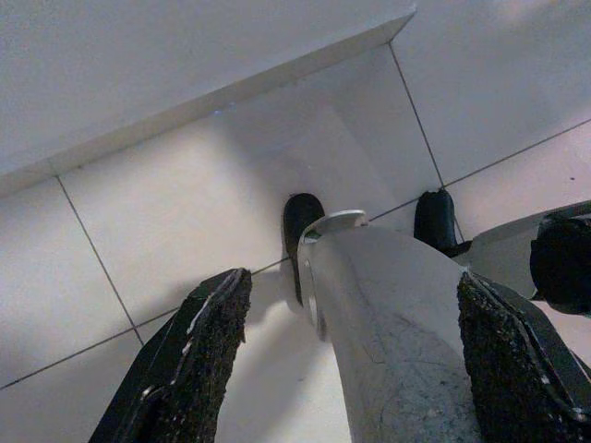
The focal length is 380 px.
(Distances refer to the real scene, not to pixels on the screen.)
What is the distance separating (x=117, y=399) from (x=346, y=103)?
60.7 cm

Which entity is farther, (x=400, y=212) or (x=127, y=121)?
(x=400, y=212)

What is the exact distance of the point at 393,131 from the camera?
2.091 ft

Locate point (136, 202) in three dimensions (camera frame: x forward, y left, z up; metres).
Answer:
(0.569, 0.246, 0.027)

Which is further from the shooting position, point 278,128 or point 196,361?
point 278,128

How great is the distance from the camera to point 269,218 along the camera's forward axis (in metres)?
0.60

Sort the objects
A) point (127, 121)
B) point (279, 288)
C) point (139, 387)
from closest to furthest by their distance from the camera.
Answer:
point (139, 387)
point (127, 121)
point (279, 288)

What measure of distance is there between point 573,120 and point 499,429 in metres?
0.79

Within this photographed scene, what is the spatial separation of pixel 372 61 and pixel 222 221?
1.189ft

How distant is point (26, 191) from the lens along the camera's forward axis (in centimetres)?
54.8

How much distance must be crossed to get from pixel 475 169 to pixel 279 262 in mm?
376

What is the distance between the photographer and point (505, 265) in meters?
0.40

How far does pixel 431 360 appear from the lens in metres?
0.11

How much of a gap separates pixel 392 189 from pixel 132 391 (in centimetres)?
61.1

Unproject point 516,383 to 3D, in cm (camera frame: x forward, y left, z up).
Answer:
(7.7, -4.5, -3.4)

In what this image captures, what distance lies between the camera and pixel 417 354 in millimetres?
116

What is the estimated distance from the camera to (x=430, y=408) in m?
0.10

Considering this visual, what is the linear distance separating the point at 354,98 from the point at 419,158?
0.15 metres

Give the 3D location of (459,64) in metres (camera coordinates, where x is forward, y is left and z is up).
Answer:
(0.639, -0.274, 0.267)

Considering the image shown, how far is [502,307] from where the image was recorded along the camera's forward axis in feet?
0.29

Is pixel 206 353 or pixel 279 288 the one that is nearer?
pixel 206 353

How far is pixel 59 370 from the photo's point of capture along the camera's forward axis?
0.56 meters

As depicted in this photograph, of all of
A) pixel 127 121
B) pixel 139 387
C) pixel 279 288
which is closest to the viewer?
pixel 139 387
